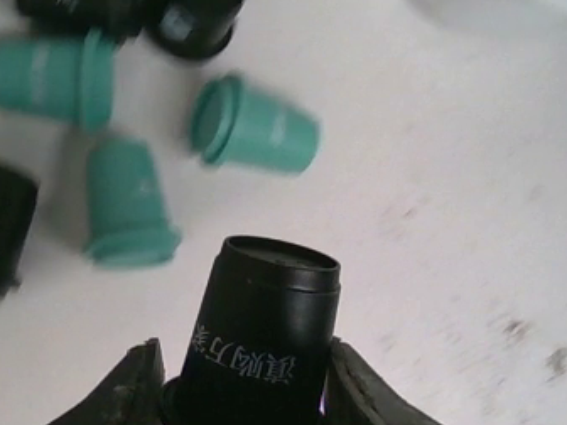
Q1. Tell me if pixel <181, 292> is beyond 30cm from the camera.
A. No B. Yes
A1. A

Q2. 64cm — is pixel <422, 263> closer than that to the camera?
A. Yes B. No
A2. A

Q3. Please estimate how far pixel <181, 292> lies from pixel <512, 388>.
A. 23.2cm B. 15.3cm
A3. B

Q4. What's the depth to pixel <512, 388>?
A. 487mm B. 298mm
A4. B

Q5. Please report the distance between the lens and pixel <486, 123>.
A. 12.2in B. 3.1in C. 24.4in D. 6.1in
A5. A

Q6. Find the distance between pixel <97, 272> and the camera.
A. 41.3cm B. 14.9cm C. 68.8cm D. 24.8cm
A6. D

